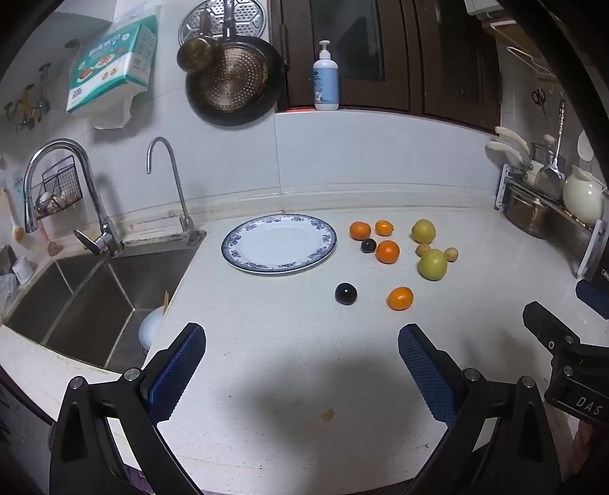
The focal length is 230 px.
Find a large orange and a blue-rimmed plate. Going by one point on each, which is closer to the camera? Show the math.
Large orange: pixel (388, 251), depth ≈ 35.6 cm
Blue-rimmed plate: pixel (282, 243), depth ≈ 43.7 cm
Comparison: 35.6 < 43.7
Closer to the camera: large orange
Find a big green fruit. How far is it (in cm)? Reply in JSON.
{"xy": [432, 265], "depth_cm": 31.1}
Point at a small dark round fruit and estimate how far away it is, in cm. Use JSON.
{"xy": [345, 293], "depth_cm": 29.3}
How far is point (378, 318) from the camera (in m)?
0.276
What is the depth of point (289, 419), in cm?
17.7
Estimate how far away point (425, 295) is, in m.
0.300
